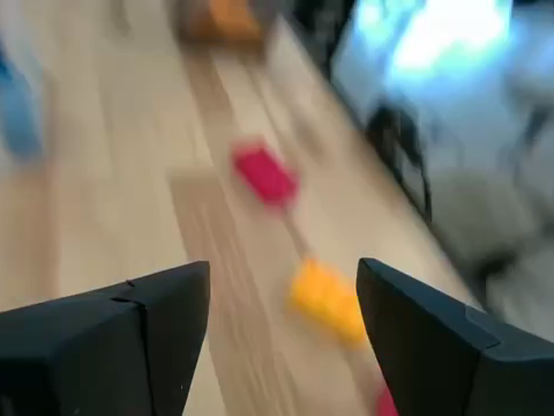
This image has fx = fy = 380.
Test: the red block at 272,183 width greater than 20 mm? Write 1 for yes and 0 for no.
1
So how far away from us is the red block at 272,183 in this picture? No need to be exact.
34 cm
